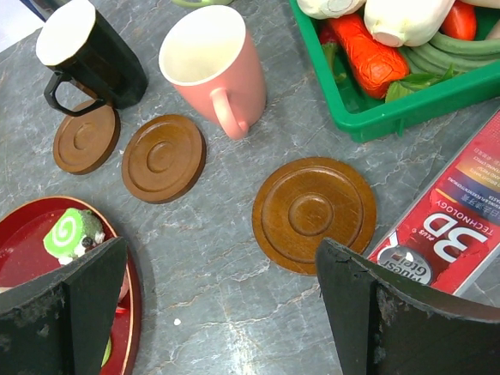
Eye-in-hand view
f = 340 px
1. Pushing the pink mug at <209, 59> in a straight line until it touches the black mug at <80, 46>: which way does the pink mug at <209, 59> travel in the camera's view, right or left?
left
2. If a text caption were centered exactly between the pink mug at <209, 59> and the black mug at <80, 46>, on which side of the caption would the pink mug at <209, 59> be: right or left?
right
